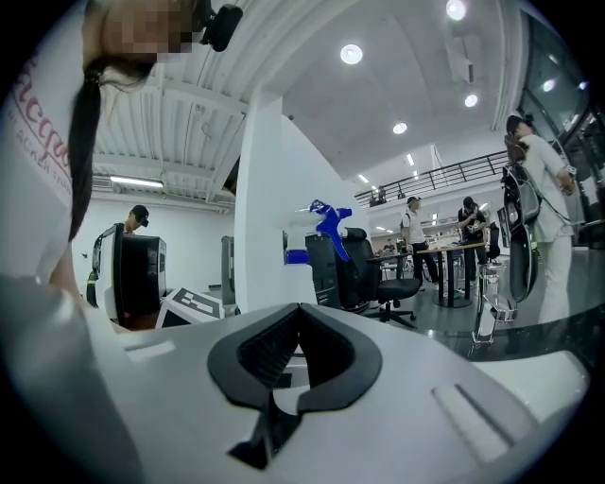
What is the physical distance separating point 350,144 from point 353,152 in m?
0.512

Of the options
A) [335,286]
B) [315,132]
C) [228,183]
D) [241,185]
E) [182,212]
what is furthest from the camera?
[315,132]

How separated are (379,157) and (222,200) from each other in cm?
633.4

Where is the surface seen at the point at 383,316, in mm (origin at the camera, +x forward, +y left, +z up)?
(1227, -807, -769)

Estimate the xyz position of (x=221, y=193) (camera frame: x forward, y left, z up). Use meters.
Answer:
(2.894, 1.841, 1.054)

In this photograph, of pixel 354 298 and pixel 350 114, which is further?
pixel 350 114

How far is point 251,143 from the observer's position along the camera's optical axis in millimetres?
767

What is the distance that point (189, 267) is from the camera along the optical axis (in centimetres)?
319.7

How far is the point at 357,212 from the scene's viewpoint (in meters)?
3.576

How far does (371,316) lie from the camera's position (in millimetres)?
1328

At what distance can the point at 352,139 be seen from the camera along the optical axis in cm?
489.9

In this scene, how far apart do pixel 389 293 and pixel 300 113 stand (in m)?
5.597

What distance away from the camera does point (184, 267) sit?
3117 mm

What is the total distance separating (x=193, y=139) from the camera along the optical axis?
155.0cm

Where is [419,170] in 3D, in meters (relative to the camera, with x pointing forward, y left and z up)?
(5.291, -5.520, 3.298)

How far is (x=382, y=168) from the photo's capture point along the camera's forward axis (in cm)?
601.0

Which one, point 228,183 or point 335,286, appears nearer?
point 335,286

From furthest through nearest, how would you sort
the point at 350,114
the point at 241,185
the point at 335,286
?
the point at 350,114
the point at 335,286
the point at 241,185

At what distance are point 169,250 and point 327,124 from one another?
20.981 ft

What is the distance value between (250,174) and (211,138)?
5.770 ft

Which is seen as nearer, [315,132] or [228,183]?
[228,183]

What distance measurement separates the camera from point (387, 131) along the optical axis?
4.191 meters

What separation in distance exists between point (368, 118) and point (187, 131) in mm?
5328
